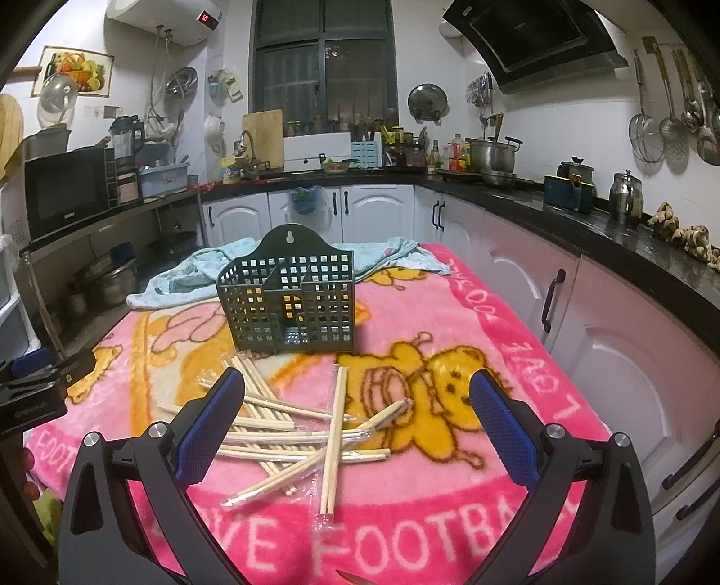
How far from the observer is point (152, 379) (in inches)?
11.91

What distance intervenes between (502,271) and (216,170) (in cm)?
196.2

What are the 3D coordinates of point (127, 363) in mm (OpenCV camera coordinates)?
(-375, 112, 325)

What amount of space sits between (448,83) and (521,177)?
1043mm

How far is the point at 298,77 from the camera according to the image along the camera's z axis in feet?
5.542

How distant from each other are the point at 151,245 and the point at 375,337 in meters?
1.557

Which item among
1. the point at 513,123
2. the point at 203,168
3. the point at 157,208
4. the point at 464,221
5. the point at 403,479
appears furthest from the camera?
the point at 203,168

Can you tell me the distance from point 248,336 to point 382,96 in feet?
6.887

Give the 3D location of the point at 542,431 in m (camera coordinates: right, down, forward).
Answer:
(0.057, 0.042, 0.063)

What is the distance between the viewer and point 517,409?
7.7 cm

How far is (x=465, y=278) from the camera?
57.5cm

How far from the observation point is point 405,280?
0.570 m

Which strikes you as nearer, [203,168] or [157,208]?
[157,208]

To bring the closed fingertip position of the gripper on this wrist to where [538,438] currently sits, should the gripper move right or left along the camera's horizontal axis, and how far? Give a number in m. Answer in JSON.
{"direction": "right", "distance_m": 0.054}

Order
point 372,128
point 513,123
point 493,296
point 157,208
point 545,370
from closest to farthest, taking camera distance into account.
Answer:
point 545,370 → point 493,296 → point 513,123 → point 157,208 → point 372,128

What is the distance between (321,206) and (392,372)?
130.1cm

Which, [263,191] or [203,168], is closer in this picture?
[263,191]

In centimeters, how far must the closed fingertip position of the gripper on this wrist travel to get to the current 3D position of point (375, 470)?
14.5

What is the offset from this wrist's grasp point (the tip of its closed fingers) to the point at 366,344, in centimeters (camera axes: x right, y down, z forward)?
(1.3, 3.2, 25.3)

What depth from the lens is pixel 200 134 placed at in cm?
143.9

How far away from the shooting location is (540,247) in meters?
0.451

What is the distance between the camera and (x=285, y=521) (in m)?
0.162

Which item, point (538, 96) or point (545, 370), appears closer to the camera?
point (545, 370)

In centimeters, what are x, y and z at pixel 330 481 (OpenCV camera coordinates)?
(-2.2, 15.2, 18.8)

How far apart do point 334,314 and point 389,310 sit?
15.2cm

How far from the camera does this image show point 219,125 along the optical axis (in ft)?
4.968

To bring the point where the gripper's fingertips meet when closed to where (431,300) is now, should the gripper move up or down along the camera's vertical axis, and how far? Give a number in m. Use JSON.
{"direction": "up", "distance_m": 0.027}
